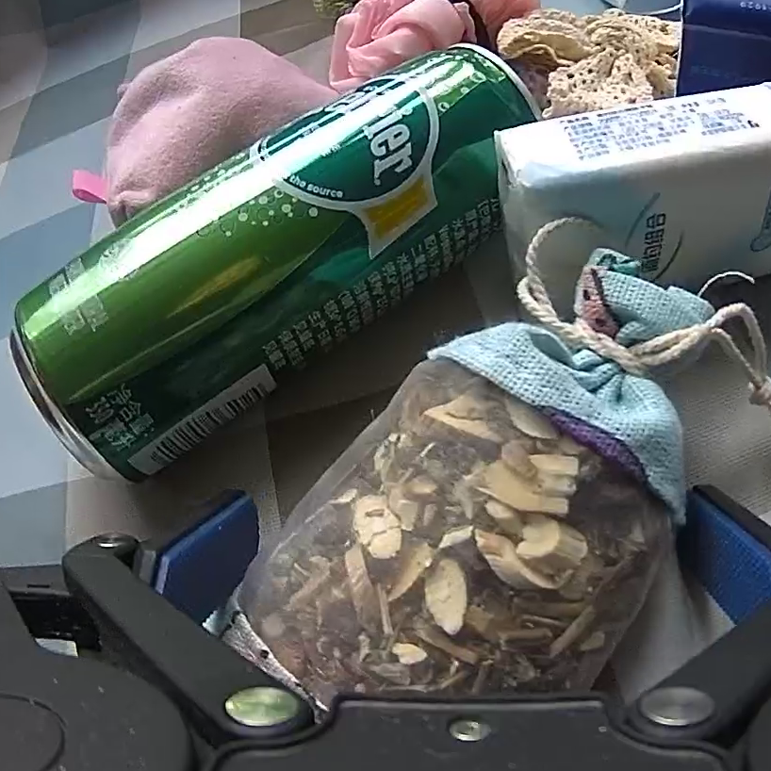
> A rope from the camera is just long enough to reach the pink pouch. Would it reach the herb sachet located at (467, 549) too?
Yes
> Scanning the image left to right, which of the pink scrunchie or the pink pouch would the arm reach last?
The pink scrunchie
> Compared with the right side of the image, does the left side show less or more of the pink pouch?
More
